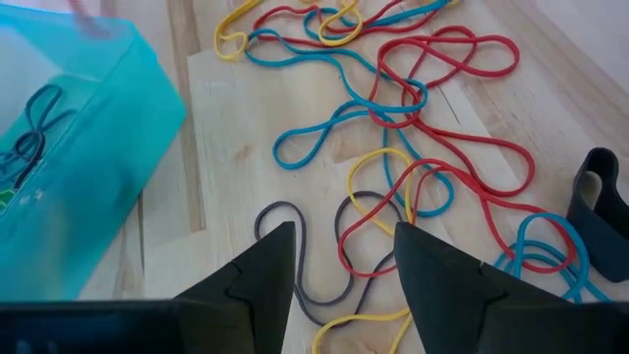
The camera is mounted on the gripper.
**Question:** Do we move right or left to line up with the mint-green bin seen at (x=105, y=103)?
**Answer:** left

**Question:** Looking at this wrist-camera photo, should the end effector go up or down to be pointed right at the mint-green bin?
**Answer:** up

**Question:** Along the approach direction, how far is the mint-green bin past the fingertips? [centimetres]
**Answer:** 7.9 centimetres

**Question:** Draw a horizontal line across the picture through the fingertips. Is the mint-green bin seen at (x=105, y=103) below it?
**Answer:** no

